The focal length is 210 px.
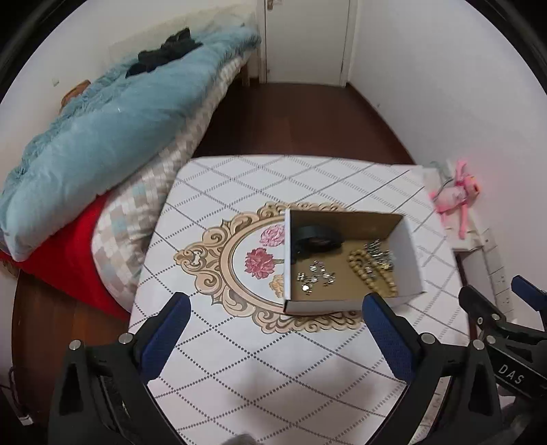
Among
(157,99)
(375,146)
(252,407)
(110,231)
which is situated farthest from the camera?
(375,146)

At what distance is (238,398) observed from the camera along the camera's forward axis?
20.5 cm

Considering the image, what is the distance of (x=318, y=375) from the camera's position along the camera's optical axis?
22.3 centimetres

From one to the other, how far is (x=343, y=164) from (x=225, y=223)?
277mm

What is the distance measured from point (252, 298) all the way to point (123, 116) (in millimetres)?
454

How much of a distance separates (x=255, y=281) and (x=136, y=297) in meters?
0.197

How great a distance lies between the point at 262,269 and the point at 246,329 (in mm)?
90

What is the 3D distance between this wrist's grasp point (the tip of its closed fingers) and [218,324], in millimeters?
175

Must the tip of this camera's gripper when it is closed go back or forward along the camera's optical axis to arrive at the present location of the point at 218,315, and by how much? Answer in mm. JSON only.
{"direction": "forward", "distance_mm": 135}

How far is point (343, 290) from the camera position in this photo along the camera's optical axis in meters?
0.283

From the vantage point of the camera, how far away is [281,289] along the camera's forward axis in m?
0.287

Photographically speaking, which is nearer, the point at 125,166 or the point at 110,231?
the point at 110,231

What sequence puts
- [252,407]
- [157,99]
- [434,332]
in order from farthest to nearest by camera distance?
[157,99], [434,332], [252,407]

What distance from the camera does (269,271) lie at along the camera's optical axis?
301 mm

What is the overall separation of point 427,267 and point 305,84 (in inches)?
87.79

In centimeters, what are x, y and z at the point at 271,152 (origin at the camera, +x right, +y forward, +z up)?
(-1.9, 114.6, 46.2)

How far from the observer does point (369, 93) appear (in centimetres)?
141.3

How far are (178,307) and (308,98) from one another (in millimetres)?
1982

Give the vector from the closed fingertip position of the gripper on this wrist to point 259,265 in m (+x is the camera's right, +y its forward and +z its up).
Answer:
(-0.023, 0.176, -0.013)

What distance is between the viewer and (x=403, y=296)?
208 millimetres

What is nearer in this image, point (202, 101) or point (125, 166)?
point (125, 166)

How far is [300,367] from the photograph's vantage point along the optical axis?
229mm

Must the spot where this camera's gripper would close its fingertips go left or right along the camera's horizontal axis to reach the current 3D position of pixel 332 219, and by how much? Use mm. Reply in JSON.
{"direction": "right", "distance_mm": 79}

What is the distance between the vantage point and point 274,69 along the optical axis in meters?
1.686

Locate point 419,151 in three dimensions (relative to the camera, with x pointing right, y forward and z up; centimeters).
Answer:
(84.3, 94.4, 47.3)

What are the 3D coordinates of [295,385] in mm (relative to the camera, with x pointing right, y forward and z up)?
(26, 216, -195)

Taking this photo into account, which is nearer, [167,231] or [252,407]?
[252,407]
